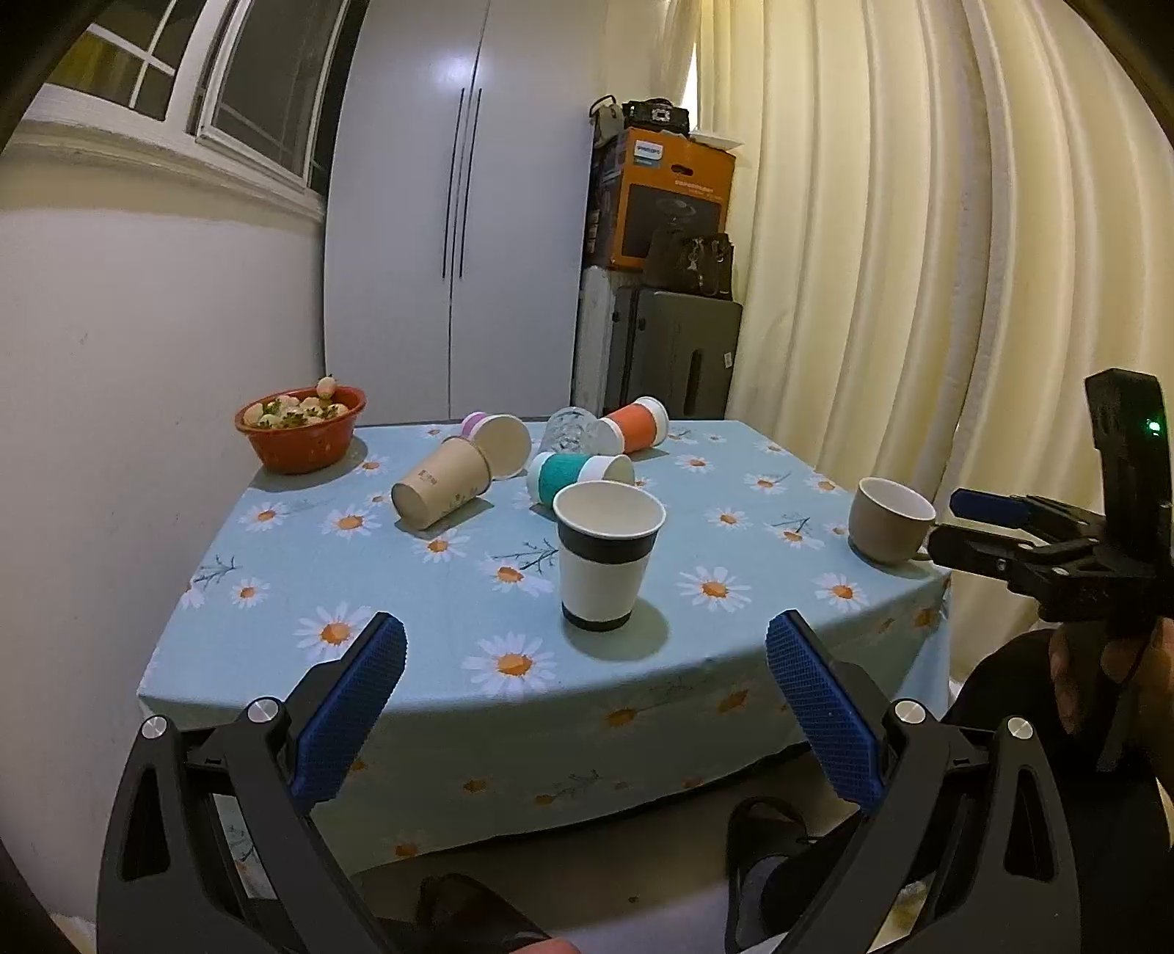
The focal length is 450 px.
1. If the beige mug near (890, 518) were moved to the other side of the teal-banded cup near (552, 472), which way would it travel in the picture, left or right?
left
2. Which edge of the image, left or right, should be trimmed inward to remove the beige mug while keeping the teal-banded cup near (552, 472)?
right
